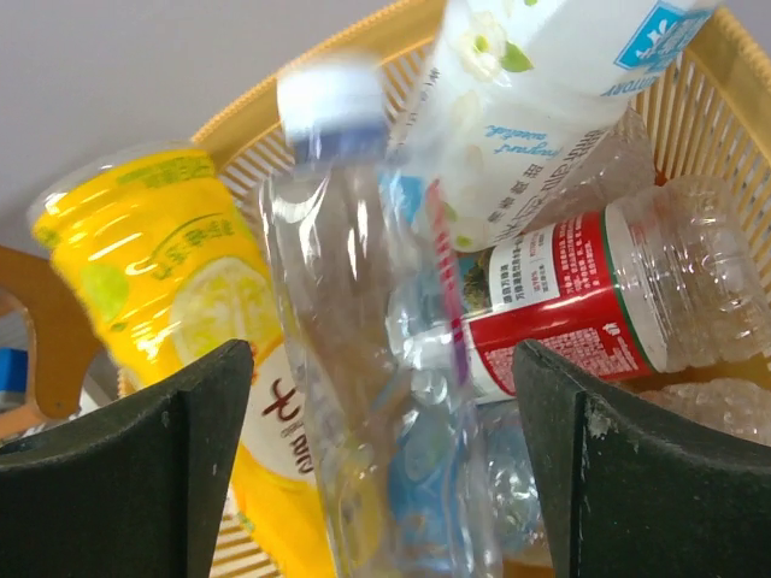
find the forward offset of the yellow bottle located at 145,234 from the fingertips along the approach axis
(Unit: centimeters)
About 4.3 centimeters along the axis.
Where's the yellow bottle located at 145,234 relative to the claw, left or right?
From what I can see, left.
